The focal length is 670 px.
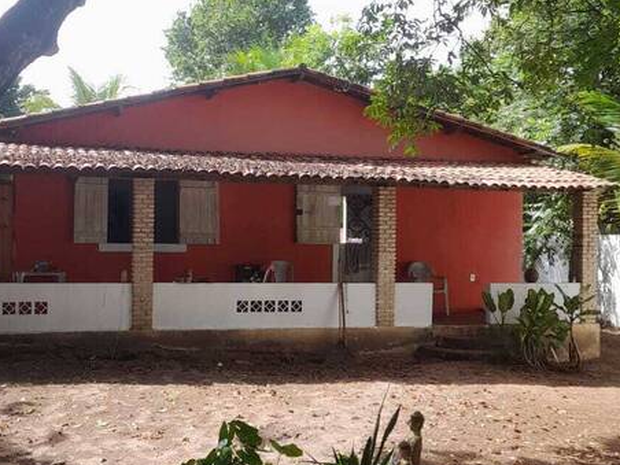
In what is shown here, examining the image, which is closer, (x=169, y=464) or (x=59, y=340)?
(x=169, y=464)

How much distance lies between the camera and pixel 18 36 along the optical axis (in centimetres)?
348

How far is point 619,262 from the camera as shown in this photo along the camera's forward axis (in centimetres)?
1472

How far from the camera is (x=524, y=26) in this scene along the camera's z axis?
47.7ft

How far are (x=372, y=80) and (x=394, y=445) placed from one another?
450 centimetres

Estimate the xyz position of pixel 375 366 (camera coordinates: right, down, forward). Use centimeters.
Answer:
(95, 197, 992)

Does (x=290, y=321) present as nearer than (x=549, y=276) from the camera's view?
Yes

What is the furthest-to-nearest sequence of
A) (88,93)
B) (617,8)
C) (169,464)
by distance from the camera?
(88,93)
(617,8)
(169,464)

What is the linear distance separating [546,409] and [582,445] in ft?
4.66

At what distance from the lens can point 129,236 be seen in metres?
11.2

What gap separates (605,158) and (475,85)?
68.6 inches

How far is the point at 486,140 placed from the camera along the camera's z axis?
13.2 meters

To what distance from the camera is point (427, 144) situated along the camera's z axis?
42.2 ft

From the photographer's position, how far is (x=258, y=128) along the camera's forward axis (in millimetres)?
12023

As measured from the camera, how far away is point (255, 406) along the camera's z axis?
7.43 metres

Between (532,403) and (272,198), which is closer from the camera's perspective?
(532,403)

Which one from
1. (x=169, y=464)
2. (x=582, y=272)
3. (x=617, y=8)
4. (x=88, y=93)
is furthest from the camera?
(x=88, y=93)

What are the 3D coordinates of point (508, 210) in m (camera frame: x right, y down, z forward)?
(3.80, -0.42, 13.19)

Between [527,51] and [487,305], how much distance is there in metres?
4.44

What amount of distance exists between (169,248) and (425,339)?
4.49 metres

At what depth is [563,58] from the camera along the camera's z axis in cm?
831

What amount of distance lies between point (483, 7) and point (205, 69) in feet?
90.0

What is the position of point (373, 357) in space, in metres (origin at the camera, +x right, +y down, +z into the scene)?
(0.98, 1.93, 10.49)
